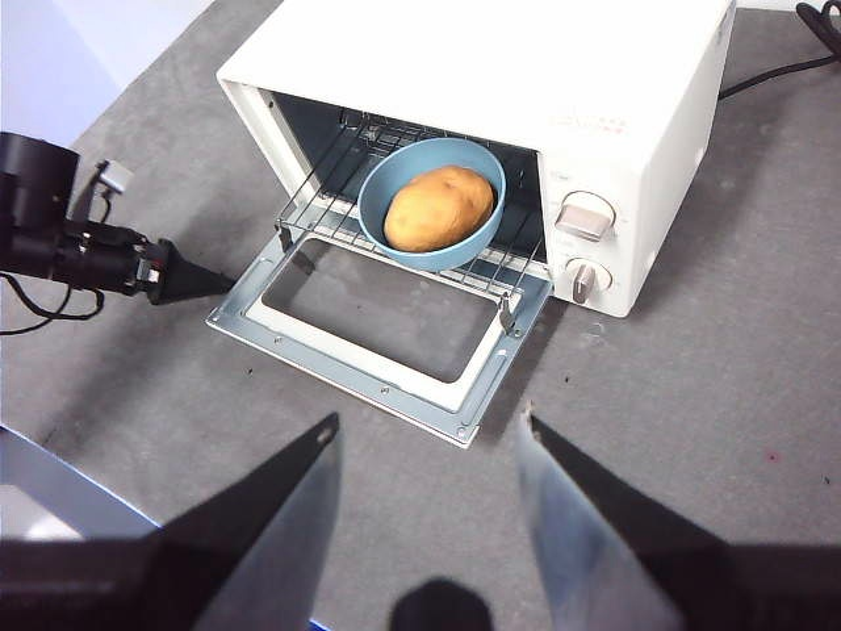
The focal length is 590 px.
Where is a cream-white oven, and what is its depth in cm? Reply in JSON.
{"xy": [526, 105], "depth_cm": 39.0}
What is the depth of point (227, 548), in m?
0.07
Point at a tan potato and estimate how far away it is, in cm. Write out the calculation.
Position in the image: (438, 208)
Edges: (385, 235), (490, 182)
Span in pixels = sqrt((490 - 385)^2 + (235 - 182)^2) = 118 px
Physical span ≈ 9.2 cm
Distance = focal length * physical span / span in pixels = 590 * 9.2 / 118 = 46.0 cm
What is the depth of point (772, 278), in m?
0.51
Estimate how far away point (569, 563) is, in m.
0.10
